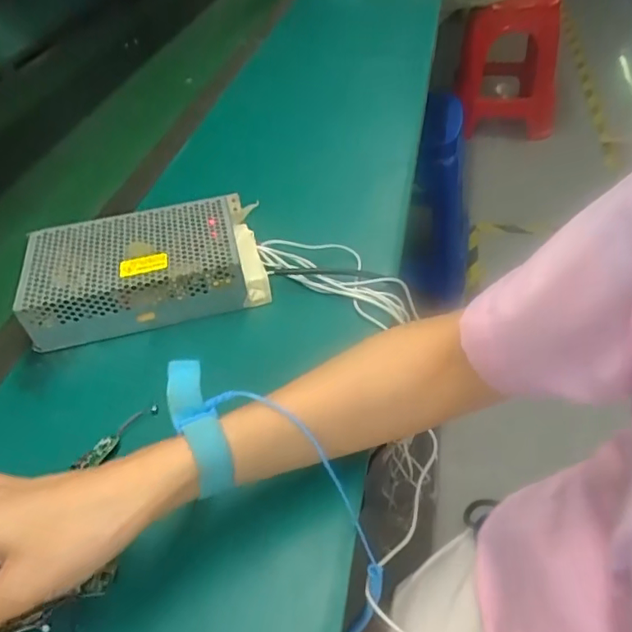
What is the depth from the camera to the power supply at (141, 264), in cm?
47.8
